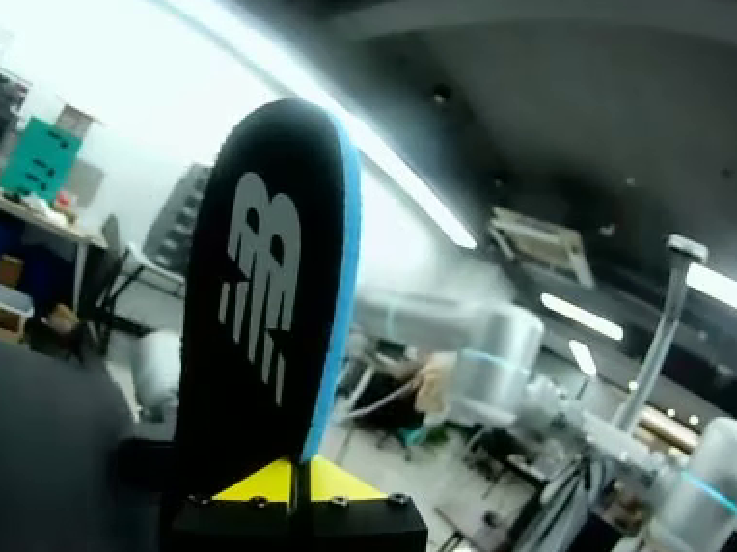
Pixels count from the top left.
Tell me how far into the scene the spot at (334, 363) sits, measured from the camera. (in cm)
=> Approximately 11.3 cm.
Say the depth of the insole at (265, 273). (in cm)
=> It's about 13.4 cm away.
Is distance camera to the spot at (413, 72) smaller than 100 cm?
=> No
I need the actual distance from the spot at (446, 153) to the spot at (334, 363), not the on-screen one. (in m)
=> I get 4.608 m.
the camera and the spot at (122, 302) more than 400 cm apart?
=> No
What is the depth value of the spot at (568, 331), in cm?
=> It's roughly 563.8 cm from the lens.
